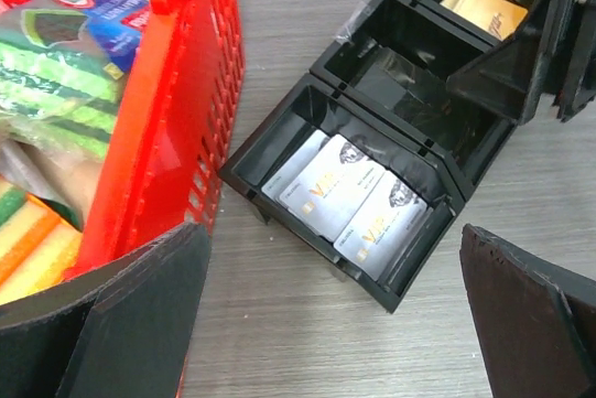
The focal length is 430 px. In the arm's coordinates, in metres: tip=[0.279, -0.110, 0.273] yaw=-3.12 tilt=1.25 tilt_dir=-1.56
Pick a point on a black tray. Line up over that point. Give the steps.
Black tray: pixel (312, 106)
Spot straight below the gripper: (330, 307)
Offset right in the image ≈ -0.018 m
Offset up in the image ≈ 0.176 m
Image right, in the arm's axes = (cos(yaw), sin(yaw)) = (cos(-3.12), sin(-3.12)) = (-1.000, -0.022)
Image up, in the arm's axes = (-sin(yaw), cos(yaw)) = (0.022, -1.000)
Move = offset right × image right + offset up × image up = -0.018 × (-1.000, -0.022) + 0.176 × (0.022, -1.000) = (0.022, -0.176) m
Target = tip + move = (0.279, -0.110) + (0.022, -0.176) = (0.301, -0.286) m
Distance to move = √(0.022² + (-0.176)²) = 0.177 m
Lined up to begin with (within 0.02 m)? 0.177 ≥ 0.02, so no
